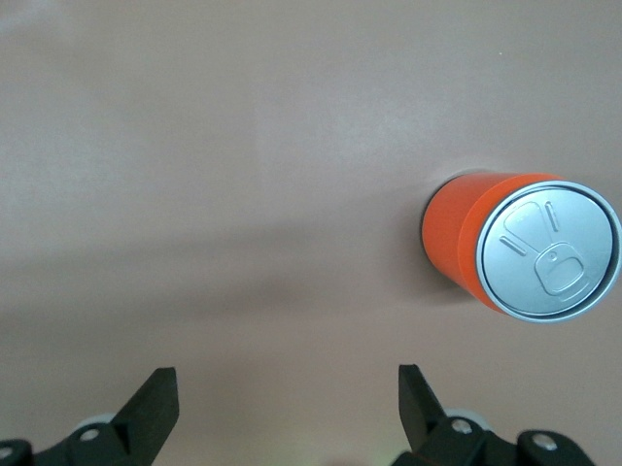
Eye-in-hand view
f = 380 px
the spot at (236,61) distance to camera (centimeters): 59
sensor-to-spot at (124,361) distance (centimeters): 67
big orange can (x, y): (466,238)
